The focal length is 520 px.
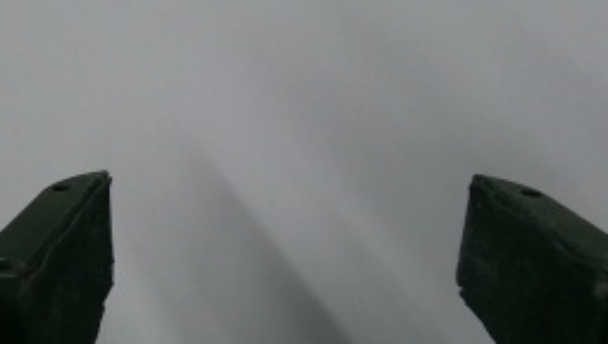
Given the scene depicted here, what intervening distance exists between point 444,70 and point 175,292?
9.8 cm

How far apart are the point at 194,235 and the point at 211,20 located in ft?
0.23

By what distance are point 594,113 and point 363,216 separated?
0.07m

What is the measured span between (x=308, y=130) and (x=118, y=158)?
57 mm

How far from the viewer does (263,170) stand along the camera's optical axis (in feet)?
0.48

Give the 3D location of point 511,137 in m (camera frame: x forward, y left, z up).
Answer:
(0.149, -0.055, 0.009)

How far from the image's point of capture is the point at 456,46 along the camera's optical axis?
0.512ft

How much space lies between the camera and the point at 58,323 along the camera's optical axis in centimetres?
6.8

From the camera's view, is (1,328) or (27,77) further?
(27,77)

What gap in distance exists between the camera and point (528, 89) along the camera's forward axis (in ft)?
0.51

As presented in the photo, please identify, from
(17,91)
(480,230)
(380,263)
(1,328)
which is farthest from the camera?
(17,91)

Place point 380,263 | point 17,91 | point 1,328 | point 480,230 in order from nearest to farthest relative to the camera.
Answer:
point 1,328, point 480,230, point 380,263, point 17,91

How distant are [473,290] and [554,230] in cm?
2.2

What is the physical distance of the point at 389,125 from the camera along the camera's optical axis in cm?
15.0

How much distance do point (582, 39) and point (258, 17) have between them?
95 mm

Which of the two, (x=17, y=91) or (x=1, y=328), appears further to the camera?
(x=17, y=91)

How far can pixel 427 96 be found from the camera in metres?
0.15

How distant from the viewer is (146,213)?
0.14 m

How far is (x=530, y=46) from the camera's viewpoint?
15.9cm

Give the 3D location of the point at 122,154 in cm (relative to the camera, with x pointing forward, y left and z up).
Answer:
(15.0, 5.5, 0.5)

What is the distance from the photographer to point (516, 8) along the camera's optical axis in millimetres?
163

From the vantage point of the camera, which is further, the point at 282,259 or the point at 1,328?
the point at 282,259

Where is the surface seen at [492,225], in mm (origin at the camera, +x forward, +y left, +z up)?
(91, -31, -9)
